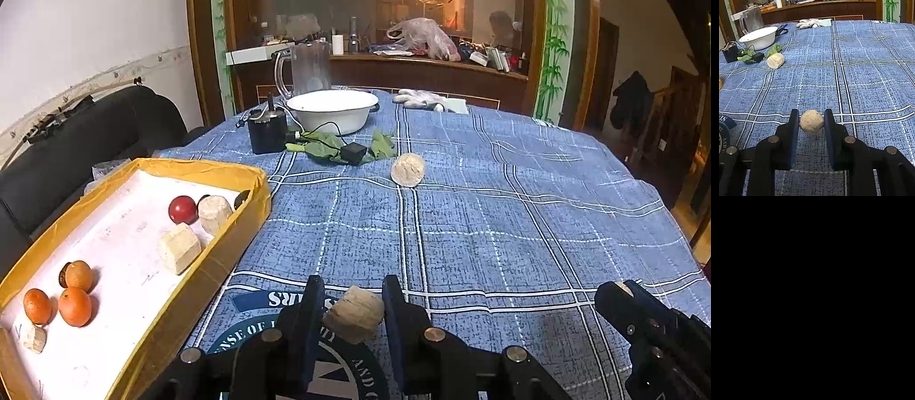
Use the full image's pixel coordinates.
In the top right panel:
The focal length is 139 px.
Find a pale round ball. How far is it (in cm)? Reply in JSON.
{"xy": [811, 122], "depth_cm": 10.9}
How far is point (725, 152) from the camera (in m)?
0.060
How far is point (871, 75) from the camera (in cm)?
25.9
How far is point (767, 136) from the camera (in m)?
0.181
